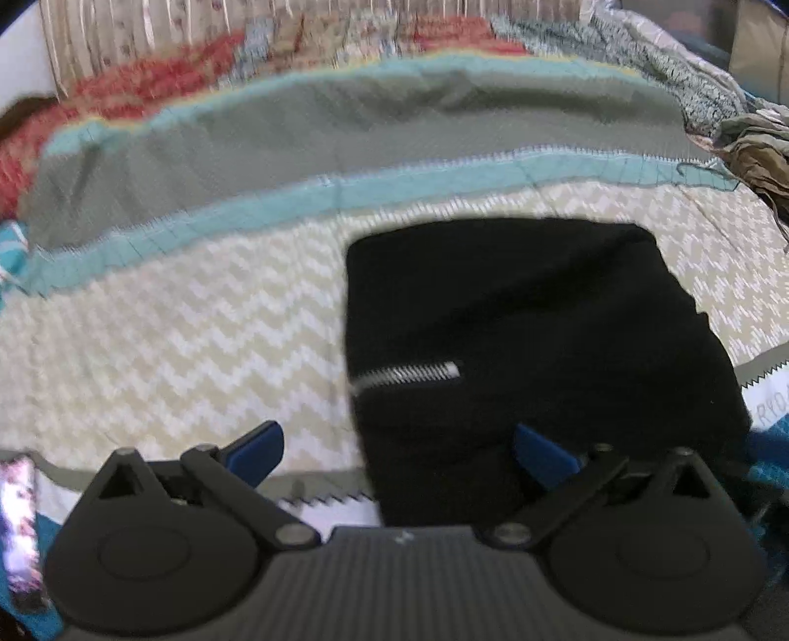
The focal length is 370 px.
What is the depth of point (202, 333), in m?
0.279
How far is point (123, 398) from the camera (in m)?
0.239
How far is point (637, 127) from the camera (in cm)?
49.5
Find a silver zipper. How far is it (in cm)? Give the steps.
Location: (404, 374)
Endpoints: (349, 385), (458, 367)
Span in pixels = √((458 - 349)² + (385 - 367)²) = 110 px
Actual span ≈ 5.6 cm
Depth = focal length · actual span / span in pixels = 370 · 5.6 / 110 = 18.8 cm
